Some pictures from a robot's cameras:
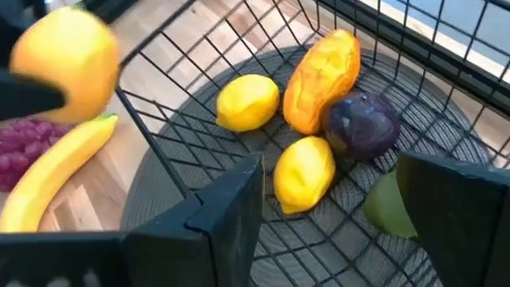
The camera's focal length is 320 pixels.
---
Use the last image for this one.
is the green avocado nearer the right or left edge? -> right
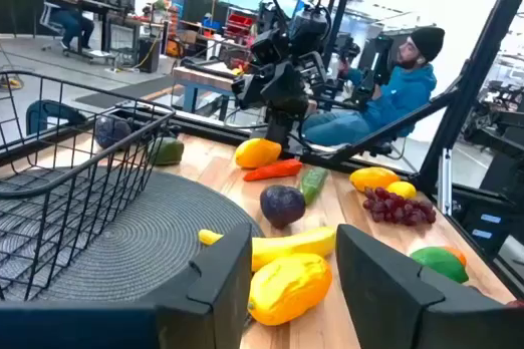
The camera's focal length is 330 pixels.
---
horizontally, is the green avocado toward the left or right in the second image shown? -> right
